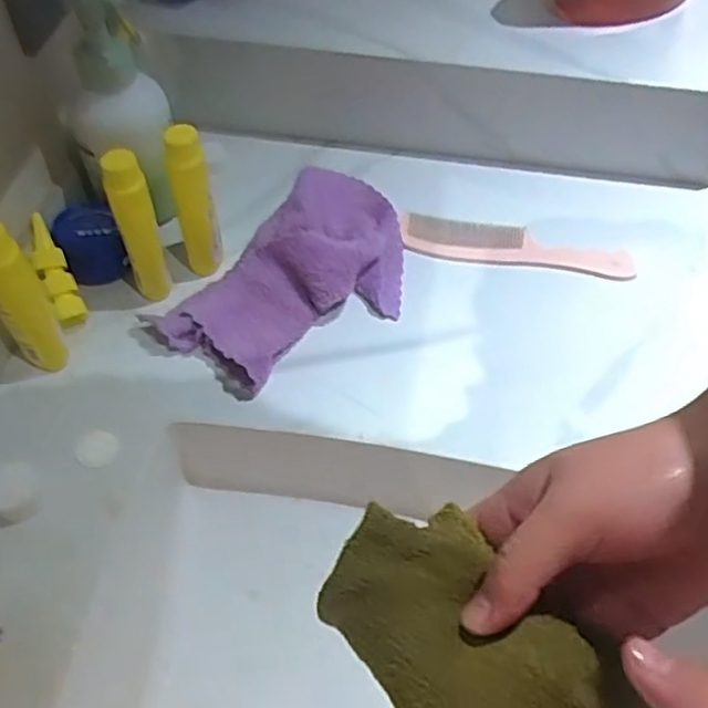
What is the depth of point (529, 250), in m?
0.649
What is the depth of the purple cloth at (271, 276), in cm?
61.4
